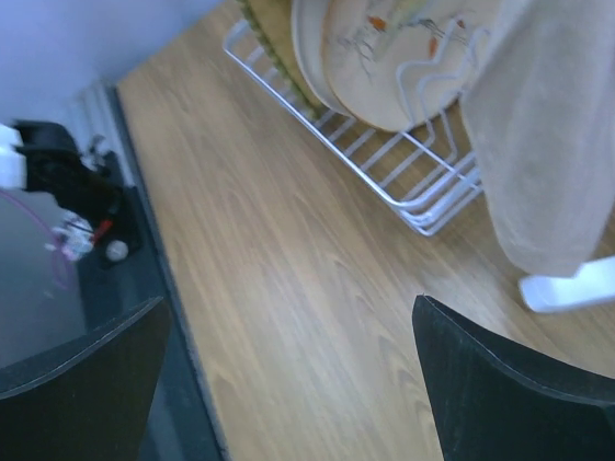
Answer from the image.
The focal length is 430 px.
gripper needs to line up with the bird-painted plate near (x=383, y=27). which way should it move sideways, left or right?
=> Right.
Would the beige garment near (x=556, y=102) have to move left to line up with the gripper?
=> Yep.
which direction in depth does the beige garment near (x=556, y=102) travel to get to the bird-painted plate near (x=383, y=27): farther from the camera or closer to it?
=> Farther.
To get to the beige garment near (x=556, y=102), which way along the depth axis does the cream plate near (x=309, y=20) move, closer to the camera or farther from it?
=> Closer.
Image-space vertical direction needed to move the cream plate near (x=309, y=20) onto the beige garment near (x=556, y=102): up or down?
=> Down.
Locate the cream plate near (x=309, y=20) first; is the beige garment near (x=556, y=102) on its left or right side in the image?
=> Right.
